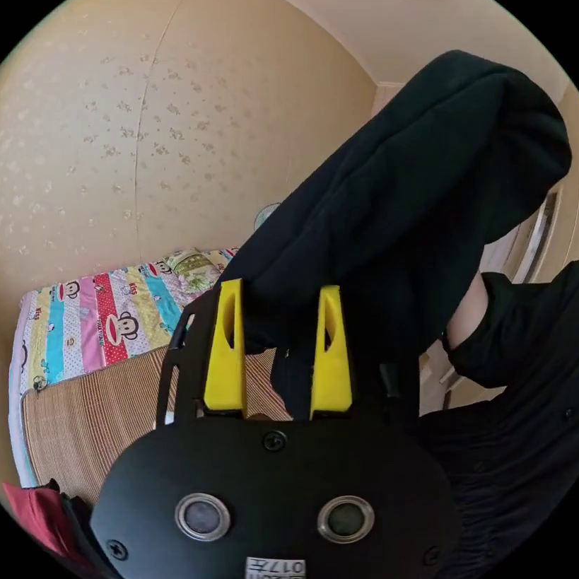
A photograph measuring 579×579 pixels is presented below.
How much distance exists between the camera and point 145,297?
99.5 centimetres

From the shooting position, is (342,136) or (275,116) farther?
(342,136)

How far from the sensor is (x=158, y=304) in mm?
989

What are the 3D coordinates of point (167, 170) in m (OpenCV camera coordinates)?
(-0.845, -0.827, 1.072)

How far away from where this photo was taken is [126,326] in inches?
31.11

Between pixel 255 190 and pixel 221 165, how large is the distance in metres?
0.413

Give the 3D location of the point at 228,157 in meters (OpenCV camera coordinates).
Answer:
(-0.485, -1.061, 1.347)

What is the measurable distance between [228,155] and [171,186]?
1.707 feet

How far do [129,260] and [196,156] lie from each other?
912mm

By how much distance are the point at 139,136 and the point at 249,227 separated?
1238mm

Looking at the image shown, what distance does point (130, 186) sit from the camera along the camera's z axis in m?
0.944

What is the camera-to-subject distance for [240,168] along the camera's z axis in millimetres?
1465

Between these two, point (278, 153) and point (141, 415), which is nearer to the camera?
point (141, 415)

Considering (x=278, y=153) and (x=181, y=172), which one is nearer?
(x=181, y=172)

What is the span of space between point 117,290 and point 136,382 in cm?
70.2

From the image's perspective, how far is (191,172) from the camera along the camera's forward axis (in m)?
1.205

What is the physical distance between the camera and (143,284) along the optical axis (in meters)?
1.081

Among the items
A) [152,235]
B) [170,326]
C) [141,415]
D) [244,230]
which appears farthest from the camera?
[244,230]

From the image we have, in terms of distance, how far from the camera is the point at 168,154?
3.347 feet

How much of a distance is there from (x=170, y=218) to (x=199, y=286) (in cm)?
59.6

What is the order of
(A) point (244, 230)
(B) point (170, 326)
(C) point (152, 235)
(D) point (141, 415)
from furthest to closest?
(A) point (244, 230)
(C) point (152, 235)
(B) point (170, 326)
(D) point (141, 415)

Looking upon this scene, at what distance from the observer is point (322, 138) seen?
6.151ft

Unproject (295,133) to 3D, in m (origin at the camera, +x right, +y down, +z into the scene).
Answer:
(0.065, -1.551, 1.630)
